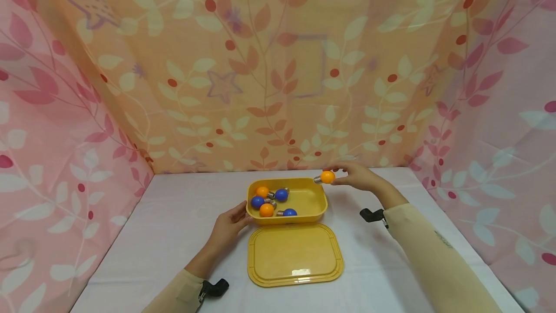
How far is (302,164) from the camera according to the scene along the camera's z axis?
81.3 centimetres

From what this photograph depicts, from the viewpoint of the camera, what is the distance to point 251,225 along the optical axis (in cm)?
62.5

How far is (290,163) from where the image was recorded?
79.9 centimetres

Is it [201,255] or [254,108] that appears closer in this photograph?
[201,255]

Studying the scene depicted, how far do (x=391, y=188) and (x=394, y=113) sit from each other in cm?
31.1

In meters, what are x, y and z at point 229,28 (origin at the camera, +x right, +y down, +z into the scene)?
(-0.116, -0.329, 0.472)

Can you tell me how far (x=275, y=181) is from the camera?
0.779 m

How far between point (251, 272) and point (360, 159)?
1.876ft

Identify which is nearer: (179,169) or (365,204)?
(365,204)

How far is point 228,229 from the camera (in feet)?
1.682

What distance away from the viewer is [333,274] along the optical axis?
50.7 centimetres

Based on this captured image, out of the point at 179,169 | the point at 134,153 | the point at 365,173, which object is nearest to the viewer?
the point at 365,173

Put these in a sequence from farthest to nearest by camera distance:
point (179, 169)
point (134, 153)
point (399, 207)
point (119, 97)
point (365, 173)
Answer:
point (179, 169) → point (134, 153) → point (119, 97) → point (365, 173) → point (399, 207)

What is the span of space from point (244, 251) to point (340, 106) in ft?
1.764

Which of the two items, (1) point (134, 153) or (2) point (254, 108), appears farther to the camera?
(1) point (134, 153)

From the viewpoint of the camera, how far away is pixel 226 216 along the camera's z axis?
1.773 ft

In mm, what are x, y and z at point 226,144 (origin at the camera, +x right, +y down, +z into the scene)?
(-186, -49, 713)

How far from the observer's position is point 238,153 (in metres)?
0.748

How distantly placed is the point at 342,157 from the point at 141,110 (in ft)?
2.257

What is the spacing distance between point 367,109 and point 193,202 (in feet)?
2.193

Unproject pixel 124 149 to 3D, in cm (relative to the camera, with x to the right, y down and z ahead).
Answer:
(-47.9, -2.6, 63.0)

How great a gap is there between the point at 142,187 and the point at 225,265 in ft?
1.433

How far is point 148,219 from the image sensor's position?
0.627m
